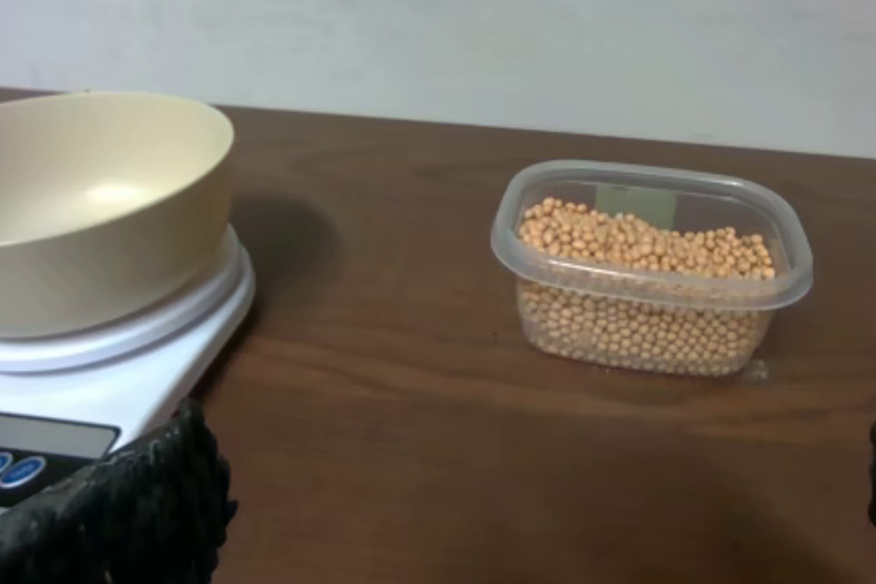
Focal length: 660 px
How much left-right adjustment before the fingers are lined up with the bowl at x=61, y=191? Use centimetres. Roughly is fine. Digits only. Count right as positive. -27
The scale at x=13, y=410 - right of the hand or not? (Y/N) N
